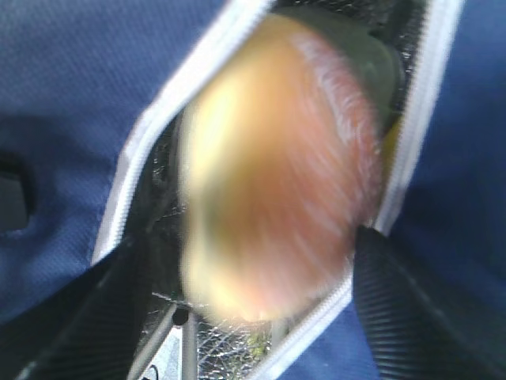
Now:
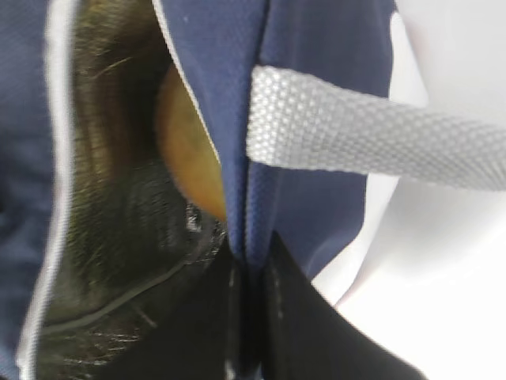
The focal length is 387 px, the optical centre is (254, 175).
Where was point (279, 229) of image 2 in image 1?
moved
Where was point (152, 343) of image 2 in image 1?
on the gripper
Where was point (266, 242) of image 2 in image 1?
on the gripper
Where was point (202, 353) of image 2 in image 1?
on the gripper
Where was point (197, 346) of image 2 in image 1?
on the gripper
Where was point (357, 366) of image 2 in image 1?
on the gripper
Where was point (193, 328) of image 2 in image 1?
on the gripper
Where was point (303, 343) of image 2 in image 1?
on the gripper
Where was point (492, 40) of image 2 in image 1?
out of view
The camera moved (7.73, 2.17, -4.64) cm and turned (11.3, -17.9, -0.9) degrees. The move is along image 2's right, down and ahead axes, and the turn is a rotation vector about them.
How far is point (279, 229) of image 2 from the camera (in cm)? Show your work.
In image 1: it moved, so can't triangulate
Depth by eye ≈ 11.6 cm
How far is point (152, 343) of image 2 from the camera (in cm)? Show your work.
In image 1: it moves with the camera, so can't triangulate
Depth by eye ≈ 6.6 cm
